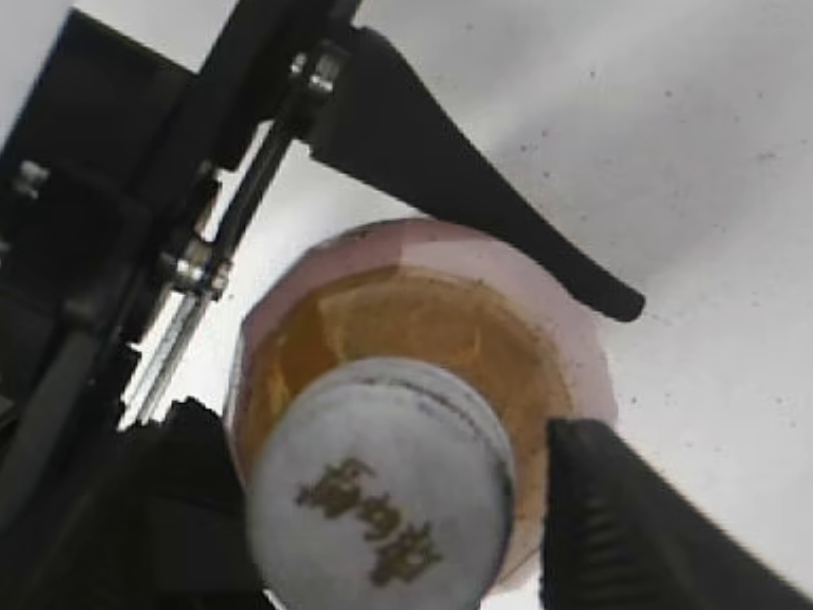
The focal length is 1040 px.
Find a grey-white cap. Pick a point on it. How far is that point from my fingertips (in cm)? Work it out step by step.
Where the fingertips would meet: at (350, 504), depth ~ 12.1 cm
Grey-white cap: at (382, 494), depth ~ 11.2 cm
Forward = object depth - fingertip depth = 11.2 - 12.1 = -0.9 cm
Right of the fingertips ~ 0.3 cm
Down from the fingertips ~ -0.3 cm
Total distance = sqrt(forward**2 + right**2 + down**2) = sqrt((-0.9)**2 + 0.3**2 + (-0.3)**2) = 1.0 cm
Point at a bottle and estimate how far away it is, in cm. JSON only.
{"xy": [405, 369], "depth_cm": 12.1}
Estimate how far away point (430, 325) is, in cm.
14.7
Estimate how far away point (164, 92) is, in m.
0.173
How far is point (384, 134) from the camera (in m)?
0.185
